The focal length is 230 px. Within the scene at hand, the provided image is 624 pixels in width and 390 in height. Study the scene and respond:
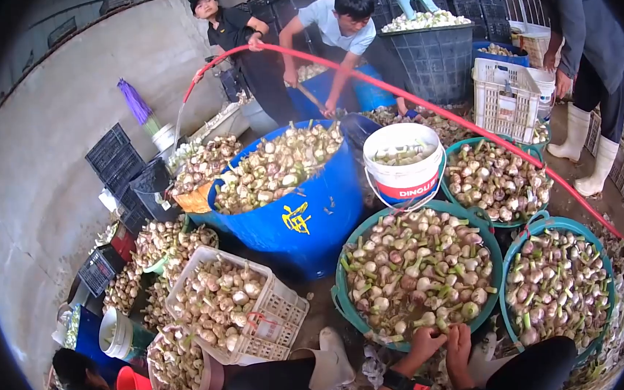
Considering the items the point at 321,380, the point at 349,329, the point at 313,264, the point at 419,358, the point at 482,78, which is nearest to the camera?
the point at 419,358

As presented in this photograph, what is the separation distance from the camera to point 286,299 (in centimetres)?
73.1

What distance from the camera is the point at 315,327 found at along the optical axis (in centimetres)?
73.6

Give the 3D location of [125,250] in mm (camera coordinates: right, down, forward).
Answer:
(-1574, 445, 1373)

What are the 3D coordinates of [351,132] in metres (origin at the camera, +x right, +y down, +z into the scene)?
(0.244, -0.387, 1.355)

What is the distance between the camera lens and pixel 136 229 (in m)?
1.520

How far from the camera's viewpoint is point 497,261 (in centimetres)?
48.0

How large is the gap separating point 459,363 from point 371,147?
808mm

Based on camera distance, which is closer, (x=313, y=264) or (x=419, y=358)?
(x=419, y=358)

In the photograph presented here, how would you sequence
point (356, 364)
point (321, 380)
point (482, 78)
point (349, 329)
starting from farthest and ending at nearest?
point (482, 78) > point (349, 329) > point (356, 364) > point (321, 380)

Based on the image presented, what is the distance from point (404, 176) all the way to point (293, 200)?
0.386m

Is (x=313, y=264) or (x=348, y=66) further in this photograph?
(x=348, y=66)

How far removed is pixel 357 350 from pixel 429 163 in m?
0.694

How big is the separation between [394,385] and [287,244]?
558 mm

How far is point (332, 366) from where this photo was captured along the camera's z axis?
1.510 ft

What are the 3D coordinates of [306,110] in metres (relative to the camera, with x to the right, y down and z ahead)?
(-0.035, -0.529, 1.356)

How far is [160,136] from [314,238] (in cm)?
180.3

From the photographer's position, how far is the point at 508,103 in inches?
26.21

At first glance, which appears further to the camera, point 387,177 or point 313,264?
point 313,264

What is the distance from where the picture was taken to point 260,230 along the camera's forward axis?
2.343 feet

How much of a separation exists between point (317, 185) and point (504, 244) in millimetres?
821

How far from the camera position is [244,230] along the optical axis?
72.9cm

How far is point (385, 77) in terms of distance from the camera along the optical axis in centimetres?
157.8
